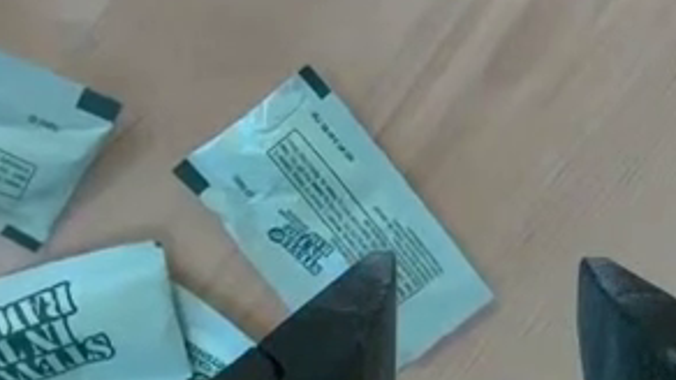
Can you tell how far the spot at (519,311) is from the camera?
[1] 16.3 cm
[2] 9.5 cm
1
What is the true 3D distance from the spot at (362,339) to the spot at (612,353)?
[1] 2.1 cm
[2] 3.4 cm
2
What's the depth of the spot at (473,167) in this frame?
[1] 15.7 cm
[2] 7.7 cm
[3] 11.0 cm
1
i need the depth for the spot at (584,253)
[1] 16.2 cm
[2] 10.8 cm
1
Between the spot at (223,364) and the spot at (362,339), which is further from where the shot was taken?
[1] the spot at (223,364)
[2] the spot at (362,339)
1
